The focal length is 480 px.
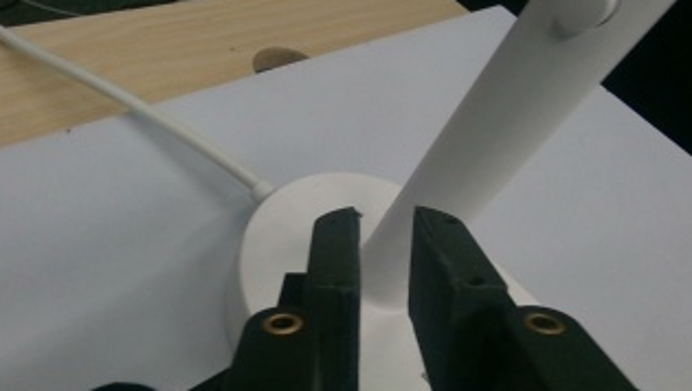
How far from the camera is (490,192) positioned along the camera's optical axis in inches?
4.88

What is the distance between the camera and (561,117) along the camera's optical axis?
0.346 feet

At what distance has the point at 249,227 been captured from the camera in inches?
6.52

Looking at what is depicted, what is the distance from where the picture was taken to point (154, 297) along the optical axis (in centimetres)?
16.8

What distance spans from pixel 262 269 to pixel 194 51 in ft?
0.622

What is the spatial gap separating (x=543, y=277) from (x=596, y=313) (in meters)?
0.032

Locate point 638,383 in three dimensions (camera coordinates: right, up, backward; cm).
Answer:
(13.8, -8.9, -22.2)

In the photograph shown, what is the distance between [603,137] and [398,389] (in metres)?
0.297

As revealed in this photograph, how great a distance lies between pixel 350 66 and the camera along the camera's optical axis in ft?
0.997

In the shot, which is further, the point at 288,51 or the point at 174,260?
the point at 288,51

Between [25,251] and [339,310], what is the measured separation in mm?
141

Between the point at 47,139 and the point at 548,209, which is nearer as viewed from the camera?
the point at 47,139

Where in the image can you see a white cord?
(82, 80)

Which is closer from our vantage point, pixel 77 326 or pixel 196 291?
pixel 77 326

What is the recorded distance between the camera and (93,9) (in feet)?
4.382

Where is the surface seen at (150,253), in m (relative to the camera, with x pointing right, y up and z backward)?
(-0.074, -0.022, -0.178)

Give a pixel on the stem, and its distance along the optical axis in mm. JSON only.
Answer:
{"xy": [501, 108], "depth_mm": 106}

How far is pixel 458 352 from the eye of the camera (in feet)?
0.253

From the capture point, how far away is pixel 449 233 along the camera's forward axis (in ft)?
0.310
